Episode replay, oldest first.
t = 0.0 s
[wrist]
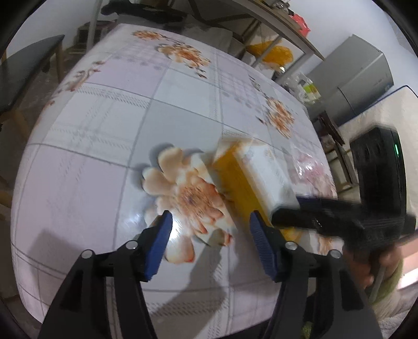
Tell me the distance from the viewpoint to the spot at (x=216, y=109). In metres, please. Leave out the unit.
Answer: 0.224
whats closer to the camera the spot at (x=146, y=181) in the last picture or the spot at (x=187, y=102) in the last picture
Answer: spot at (x=146, y=181) in the last picture
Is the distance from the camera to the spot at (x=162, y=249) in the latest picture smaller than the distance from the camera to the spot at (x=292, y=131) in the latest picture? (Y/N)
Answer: Y
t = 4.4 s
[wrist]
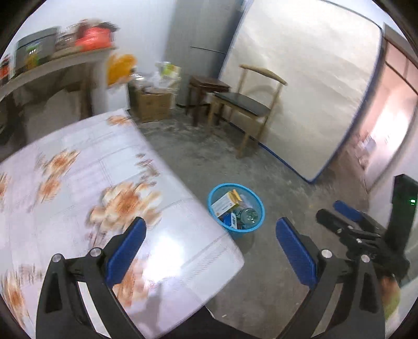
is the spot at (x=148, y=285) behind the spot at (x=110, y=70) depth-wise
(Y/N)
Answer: N
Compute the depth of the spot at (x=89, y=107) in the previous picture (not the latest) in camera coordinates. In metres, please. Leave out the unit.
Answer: 0.127
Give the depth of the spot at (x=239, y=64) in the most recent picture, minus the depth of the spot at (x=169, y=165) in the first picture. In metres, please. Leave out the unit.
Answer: 1.260
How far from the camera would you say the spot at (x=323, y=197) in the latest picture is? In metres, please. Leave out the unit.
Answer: 1.229
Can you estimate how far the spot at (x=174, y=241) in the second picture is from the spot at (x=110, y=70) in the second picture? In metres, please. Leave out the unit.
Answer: 1.767
